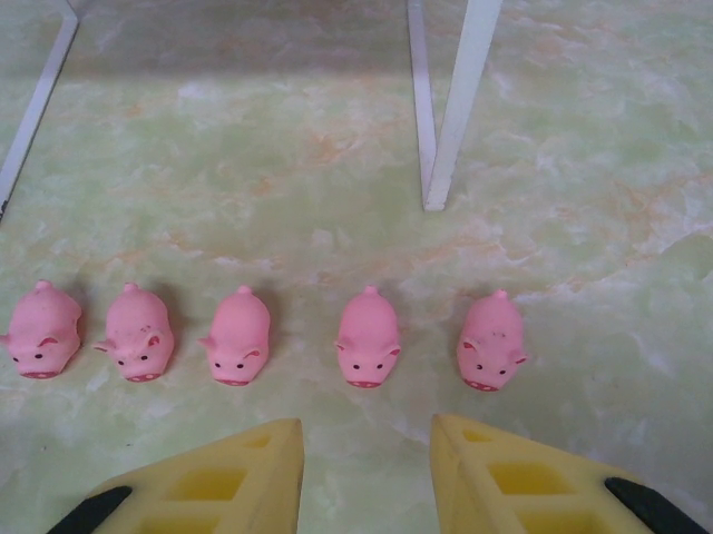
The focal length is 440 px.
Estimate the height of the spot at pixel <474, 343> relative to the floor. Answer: 0.027 meters
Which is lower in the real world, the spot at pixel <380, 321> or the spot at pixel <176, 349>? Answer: the spot at pixel <176, 349>
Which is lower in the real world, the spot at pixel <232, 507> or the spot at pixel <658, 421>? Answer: the spot at pixel <658, 421>
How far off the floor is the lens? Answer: 0.234 meters
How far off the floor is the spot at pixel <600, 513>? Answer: 0.169 meters
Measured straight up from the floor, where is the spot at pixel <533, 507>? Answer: 0.167 meters
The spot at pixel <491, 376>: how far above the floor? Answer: 0.019 meters
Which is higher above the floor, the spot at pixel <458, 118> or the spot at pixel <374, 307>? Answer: the spot at pixel <458, 118>
